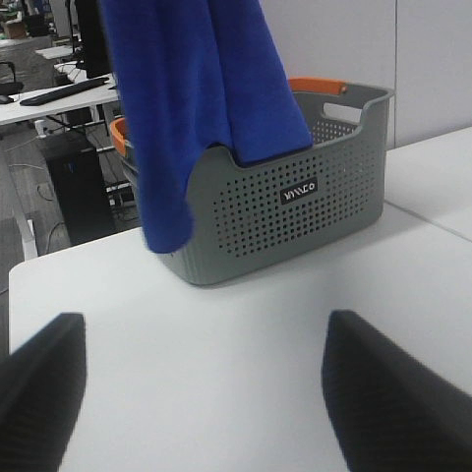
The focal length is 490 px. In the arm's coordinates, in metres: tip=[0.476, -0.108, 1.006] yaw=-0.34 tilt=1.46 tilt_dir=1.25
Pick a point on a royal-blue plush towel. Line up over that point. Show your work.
Royal-blue plush towel: at (235, 90)
Spot straight below the gripper: below the picture
Gap right in the picture ≈ 0.034 m
Gap up in the picture ≈ 0.399 m
Picture right, in the arm's axes = (cos(yaw), sin(yaw)) = (cos(-0.34), sin(-0.34)) = (0.943, -0.333)
Picture up, in the arm's axes = (-sin(yaw), cos(yaw)) = (0.333, 0.943)
Move = gap right × picture right + gap up × picture up = 0.034 × (0.943, -0.333) + 0.399 × (0.333, 0.943) = (0.165, 0.365) m
Goal = tip + move = (0.476, -0.108) + (0.165, 0.365) = (0.641, 0.257) m
Length of the move = √(0.165² + 0.365²) = 0.401 m
Lined up before the move (within 0.02 m)? 0.401 ≥ 0.02, so no
